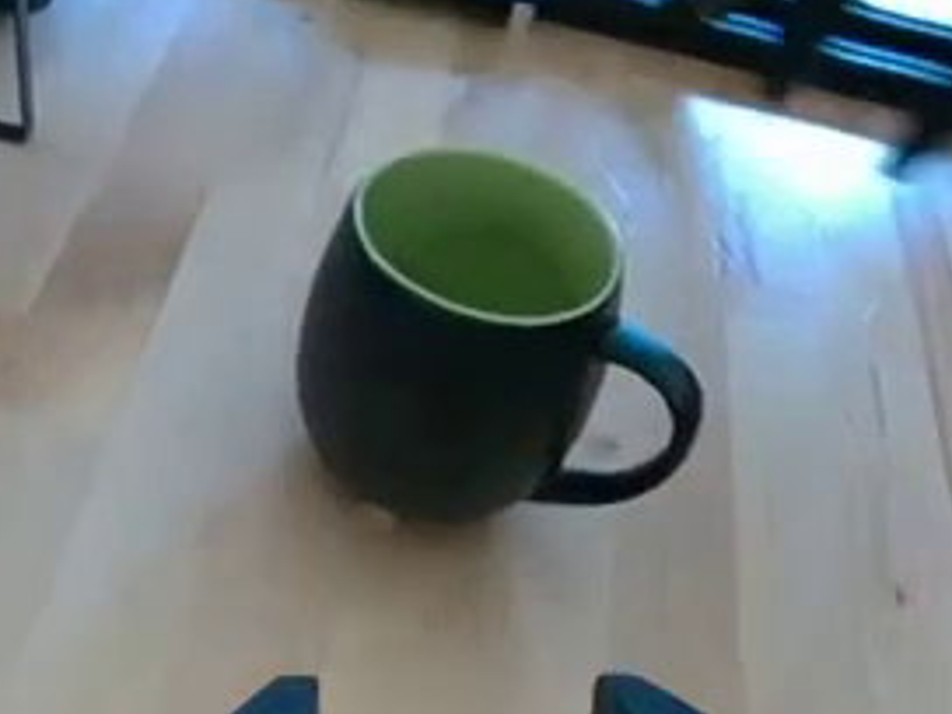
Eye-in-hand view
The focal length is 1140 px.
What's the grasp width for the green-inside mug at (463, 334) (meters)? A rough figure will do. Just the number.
0.11

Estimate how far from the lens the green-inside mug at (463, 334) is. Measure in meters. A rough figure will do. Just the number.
0.32

